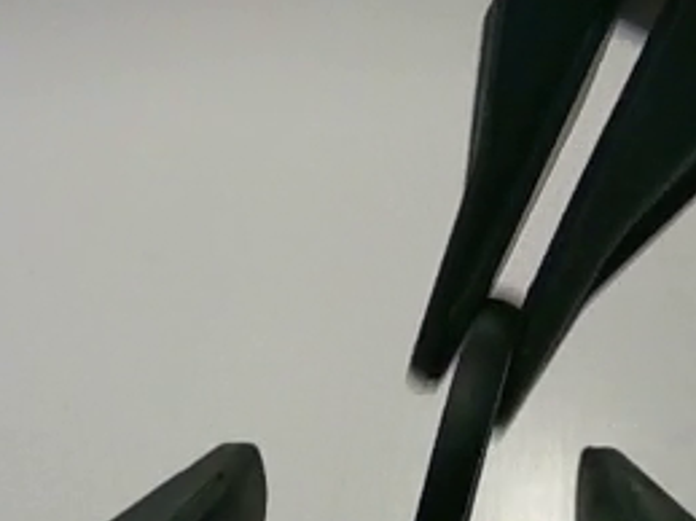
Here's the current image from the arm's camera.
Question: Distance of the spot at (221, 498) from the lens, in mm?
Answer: 123

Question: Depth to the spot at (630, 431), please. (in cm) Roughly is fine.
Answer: 52

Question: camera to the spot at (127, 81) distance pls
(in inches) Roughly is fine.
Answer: 30

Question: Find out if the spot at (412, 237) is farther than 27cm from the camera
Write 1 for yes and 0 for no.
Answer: 1

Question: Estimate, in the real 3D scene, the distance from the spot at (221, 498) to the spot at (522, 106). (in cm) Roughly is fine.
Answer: 7

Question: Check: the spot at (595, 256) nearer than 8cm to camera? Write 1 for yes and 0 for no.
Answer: 0

